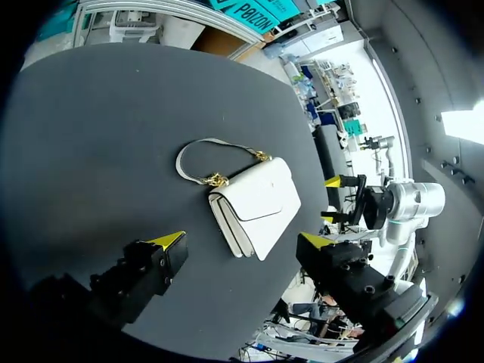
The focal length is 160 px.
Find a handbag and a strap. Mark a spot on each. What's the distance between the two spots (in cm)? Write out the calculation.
Handbag: at (254, 197), depth ≈ 26.6 cm
Strap: at (179, 162), depth ≈ 23.2 cm
Gap across the image ≈ 12.9 cm
Depth gap = 26.6 - 23.2 = 3.4 cm
Distance = √(gap across the image² + depth gap²) = √(12.9² + 3.4²) = 13.3 cm
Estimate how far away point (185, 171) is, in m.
0.239
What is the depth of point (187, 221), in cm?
22.7
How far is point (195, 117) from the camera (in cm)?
26.7
